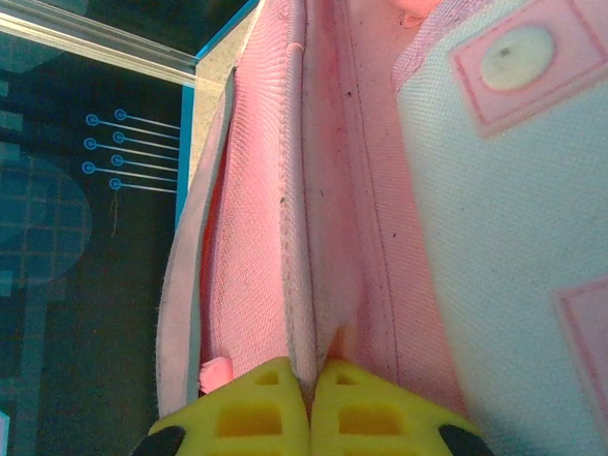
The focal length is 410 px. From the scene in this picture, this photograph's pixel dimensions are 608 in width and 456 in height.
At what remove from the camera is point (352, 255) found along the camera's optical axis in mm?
106

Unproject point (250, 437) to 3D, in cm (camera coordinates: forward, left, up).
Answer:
(6.0, 0.8, -3.1)

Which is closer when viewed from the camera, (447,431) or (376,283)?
(447,431)

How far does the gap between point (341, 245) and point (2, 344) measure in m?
0.61

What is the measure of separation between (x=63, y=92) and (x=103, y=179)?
0.444 feet

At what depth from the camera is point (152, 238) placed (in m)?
0.65

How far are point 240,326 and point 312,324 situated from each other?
1.53 inches

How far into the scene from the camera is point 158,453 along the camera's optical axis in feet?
0.18

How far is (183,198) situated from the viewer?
656mm

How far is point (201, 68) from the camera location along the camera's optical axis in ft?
2.04

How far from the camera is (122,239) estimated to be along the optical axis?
62.5 cm

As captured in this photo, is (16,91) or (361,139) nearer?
(361,139)

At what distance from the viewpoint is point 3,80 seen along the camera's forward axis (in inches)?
21.60

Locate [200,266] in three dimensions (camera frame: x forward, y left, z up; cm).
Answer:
(13.4, 3.4, -1.3)

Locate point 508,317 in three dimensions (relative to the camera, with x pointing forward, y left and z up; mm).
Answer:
(82, -42, -19)

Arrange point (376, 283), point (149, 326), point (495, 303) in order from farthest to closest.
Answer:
point (149, 326) → point (376, 283) → point (495, 303)

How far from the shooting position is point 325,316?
0.295 ft

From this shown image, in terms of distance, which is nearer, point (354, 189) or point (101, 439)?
point (354, 189)

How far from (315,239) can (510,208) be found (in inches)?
1.67

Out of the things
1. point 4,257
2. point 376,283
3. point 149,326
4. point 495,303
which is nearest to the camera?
point 495,303

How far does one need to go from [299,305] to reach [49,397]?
625mm

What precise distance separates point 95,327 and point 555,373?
64.1 centimetres

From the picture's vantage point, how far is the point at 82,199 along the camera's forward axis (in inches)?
23.42
